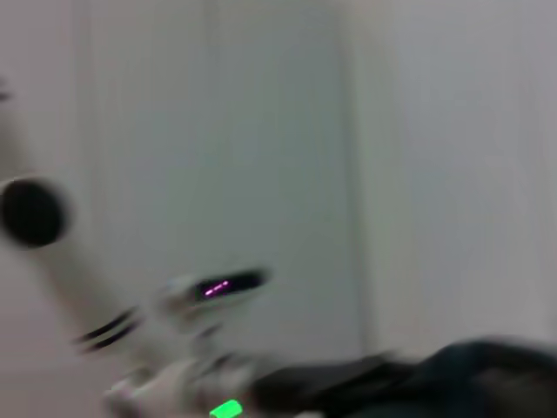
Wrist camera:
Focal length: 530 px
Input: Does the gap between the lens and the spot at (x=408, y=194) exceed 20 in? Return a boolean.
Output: True
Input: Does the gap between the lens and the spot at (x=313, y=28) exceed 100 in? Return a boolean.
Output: False
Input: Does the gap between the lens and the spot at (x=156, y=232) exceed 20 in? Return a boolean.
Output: True
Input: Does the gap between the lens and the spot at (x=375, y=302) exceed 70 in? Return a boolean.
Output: False
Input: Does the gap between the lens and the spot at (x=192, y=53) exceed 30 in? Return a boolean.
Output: True
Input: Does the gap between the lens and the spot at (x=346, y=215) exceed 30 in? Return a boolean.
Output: True
